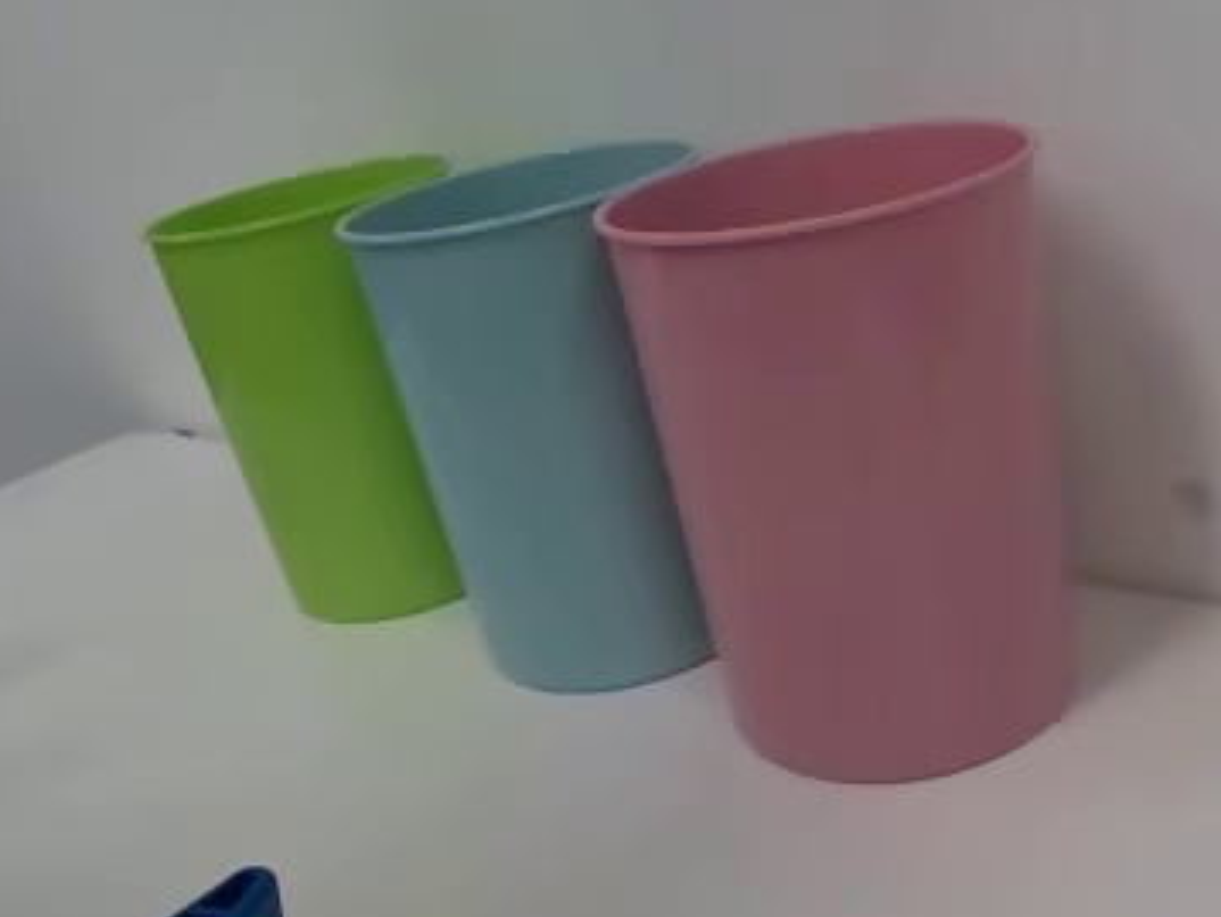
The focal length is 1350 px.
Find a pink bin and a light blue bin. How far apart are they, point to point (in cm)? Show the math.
Pink bin: pixel (854, 410), depth ≈ 45.0 cm
Light blue bin: pixel (516, 373), depth ≈ 54.7 cm
Difference across the image ≈ 13.3 cm
Depth difference = 54.7 − 45.0 = 9.7 cm
Distance = √(difference across the image² + depth difference²) = √(13.3² + 9.7²) = 16.5 cm
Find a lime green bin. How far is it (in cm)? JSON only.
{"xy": [267, 305], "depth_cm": 65.2}
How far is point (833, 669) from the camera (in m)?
0.50
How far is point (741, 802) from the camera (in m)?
0.52
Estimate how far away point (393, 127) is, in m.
0.77
